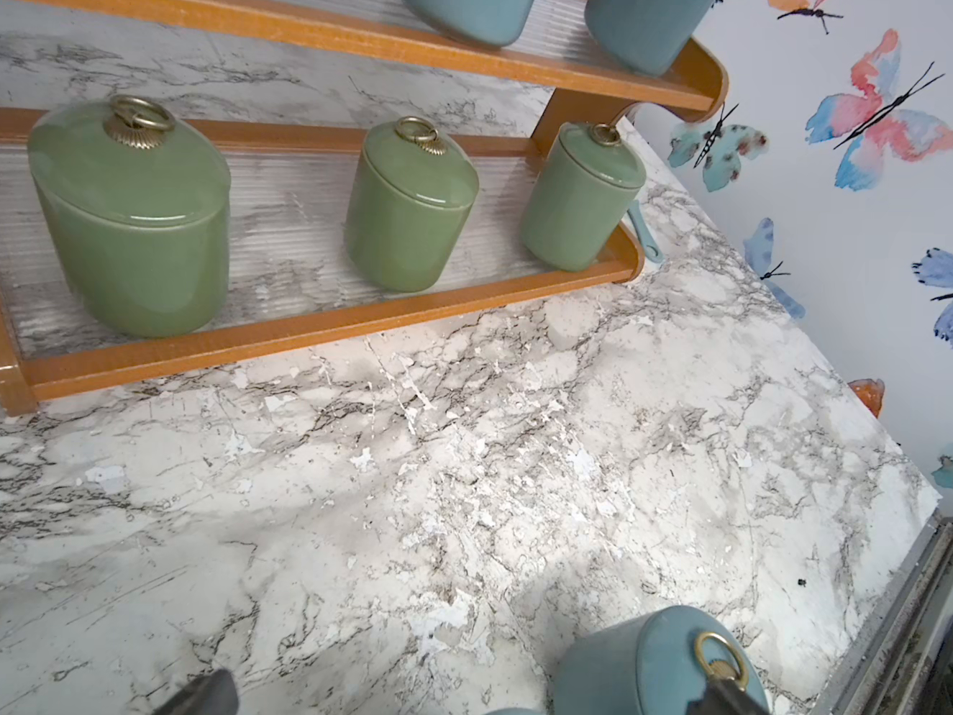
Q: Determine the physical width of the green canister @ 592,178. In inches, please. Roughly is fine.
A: 3 in
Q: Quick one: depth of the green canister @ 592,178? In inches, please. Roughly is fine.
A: 14 in
